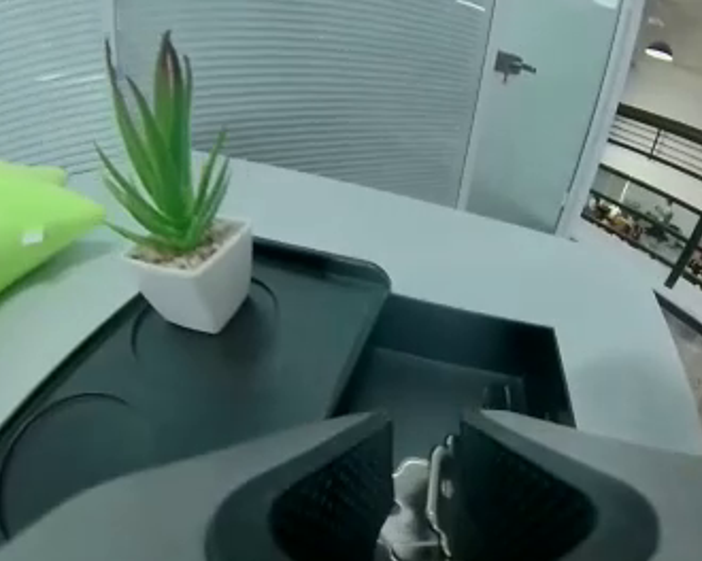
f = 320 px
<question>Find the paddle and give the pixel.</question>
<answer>I can't see the paddle here.</answer>
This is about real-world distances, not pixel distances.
<question>How far is the point at column 575, row 100 to the point at column 241, row 109?</question>
<answer>1.451 meters</answer>
<question>Let me know the depth of the point at column 564, row 196.</question>
<answer>1.537 meters</answer>
<question>Measure how much further back the point at column 400, row 52 is relative to the small potted plant seen at column 173, row 247.</question>
<answer>0.633 meters</answer>
